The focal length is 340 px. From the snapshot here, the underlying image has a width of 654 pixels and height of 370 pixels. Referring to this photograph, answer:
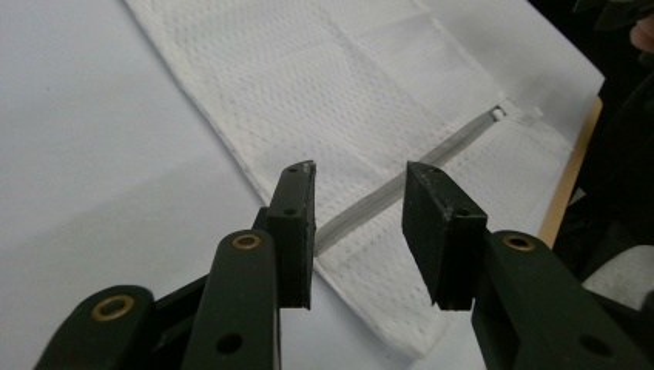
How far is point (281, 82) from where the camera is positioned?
215 mm

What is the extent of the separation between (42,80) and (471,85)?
1.046 feet

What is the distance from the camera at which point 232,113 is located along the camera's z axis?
190 millimetres

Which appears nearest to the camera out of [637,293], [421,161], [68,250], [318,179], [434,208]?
[434,208]

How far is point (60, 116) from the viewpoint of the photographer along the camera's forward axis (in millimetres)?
152

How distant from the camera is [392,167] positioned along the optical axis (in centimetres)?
22.7

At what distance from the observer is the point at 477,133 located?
28.9 cm

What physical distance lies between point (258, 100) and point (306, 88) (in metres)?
0.037

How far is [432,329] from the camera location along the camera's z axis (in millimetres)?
188

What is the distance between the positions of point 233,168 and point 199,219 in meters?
0.033

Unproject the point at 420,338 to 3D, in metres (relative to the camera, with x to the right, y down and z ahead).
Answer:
(0.051, 0.084, 0.182)

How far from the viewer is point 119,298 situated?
5.8 centimetres

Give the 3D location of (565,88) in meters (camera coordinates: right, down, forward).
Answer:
(0.290, -0.118, 0.404)

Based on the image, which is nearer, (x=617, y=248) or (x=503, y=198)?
(x=503, y=198)

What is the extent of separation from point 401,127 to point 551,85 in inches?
10.38

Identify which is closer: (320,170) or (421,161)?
(320,170)

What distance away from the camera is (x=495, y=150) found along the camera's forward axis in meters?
0.290

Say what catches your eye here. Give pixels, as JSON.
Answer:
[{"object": "zipper", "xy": [431, 158]}]
